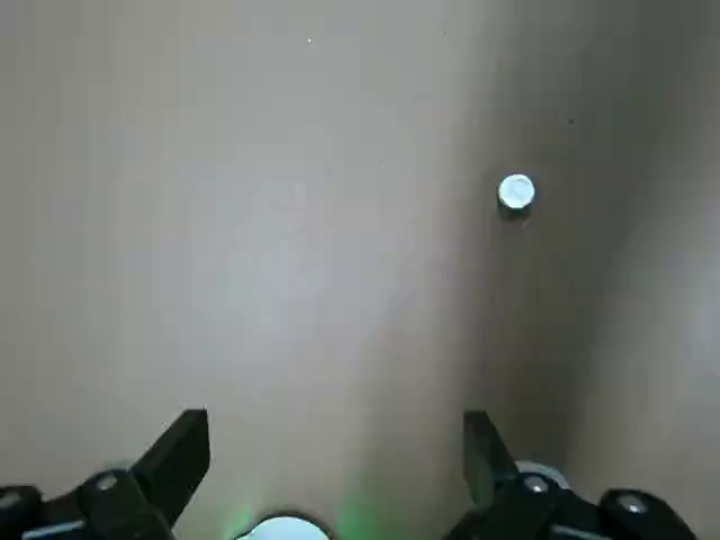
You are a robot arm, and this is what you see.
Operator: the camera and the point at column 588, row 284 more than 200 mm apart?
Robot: yes
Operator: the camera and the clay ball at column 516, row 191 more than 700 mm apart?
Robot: no
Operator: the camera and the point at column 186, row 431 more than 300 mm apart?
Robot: no
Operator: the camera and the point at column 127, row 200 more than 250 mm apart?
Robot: yes
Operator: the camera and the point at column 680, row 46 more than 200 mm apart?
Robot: yes
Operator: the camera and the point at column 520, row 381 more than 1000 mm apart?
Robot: no
